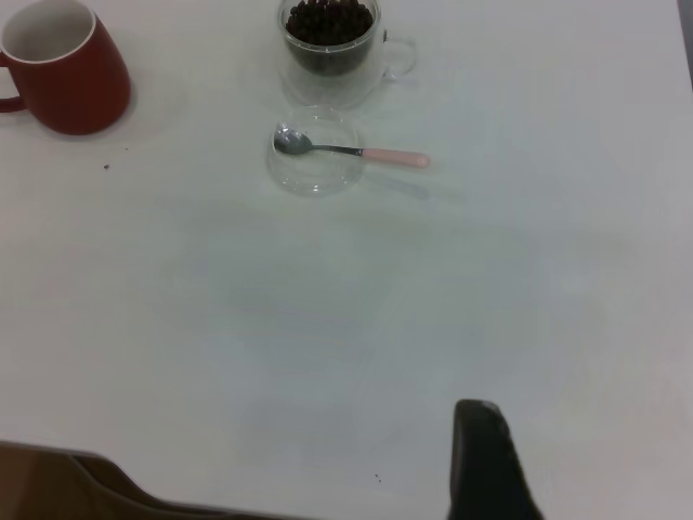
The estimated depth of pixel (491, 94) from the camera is 23.6 inches.
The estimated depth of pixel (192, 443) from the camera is 18.1 inches.
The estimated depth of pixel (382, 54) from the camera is 24.7 inches.
